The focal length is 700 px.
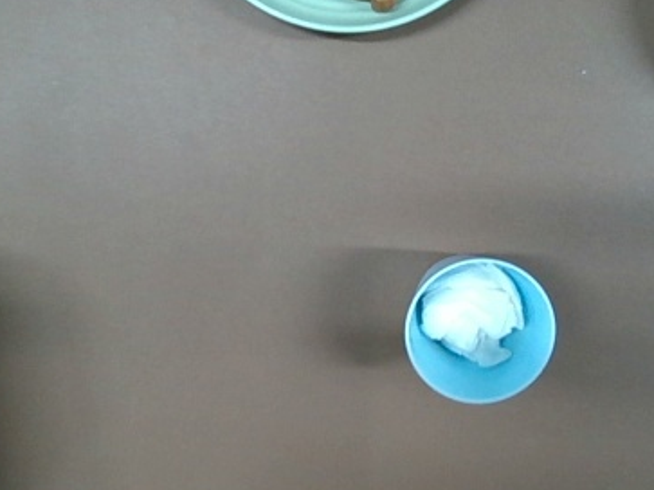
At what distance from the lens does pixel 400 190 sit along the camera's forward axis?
0.430 m

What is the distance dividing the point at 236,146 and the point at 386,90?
96 millimetres

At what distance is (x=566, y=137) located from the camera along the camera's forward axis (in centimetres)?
42.1

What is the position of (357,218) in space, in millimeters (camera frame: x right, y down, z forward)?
(19, -16, 434)

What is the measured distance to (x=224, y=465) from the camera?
18.21 inches

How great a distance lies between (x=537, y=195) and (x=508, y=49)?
3.47 inches

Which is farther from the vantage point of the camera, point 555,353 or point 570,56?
point 555,353

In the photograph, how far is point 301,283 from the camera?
44.2cm

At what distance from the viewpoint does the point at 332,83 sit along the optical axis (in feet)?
1.385

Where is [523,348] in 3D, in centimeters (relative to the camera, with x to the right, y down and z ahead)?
(10.9, 5.7, 38.3)

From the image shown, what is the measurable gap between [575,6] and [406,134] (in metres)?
0.121

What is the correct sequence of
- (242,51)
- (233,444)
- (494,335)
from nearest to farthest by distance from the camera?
(494,335), (242,51), (233,444)

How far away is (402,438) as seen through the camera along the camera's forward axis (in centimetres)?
45.4

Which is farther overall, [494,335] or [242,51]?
[242,51]

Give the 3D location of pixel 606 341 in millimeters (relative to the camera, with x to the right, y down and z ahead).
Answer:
(178, 61, 439)

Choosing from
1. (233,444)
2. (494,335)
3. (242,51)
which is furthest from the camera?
(233,444)

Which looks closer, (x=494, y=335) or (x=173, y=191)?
(x=494, y=335)

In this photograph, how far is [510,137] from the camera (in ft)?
1.386

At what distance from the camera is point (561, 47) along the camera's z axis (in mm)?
413

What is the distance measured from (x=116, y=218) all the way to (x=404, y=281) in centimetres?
18.5

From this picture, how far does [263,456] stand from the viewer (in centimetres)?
46.0

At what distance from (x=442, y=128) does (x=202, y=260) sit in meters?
0.169

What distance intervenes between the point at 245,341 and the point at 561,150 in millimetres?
228
